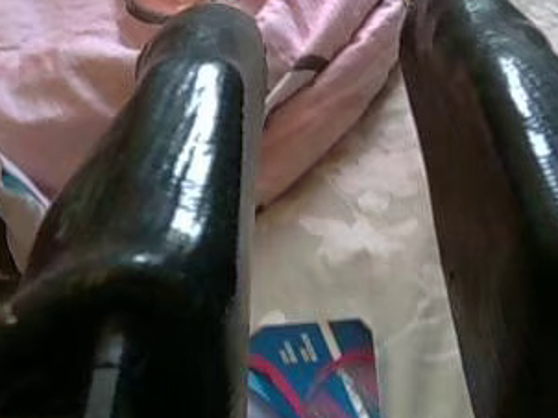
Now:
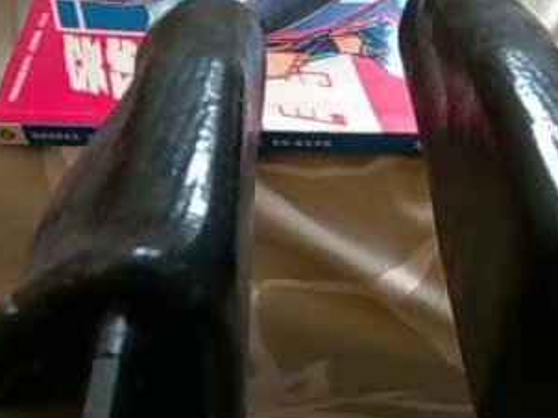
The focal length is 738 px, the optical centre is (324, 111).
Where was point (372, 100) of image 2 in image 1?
out of view
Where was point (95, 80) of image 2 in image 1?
out of view
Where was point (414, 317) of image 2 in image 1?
out of view
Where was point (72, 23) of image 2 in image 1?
out of view
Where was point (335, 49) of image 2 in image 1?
out of view
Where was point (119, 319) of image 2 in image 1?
on the gripper
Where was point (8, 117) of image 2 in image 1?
out of view
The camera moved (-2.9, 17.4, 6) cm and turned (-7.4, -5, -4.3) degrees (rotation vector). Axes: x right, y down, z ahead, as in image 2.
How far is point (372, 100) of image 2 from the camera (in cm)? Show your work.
In image 1: out of view, so can't triangulate
Depth by eye ≈ 28.5 cm
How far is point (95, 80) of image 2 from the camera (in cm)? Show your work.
In image 1: out of view, so can't triangulate
Depth by eye ≈ 30.3 cm
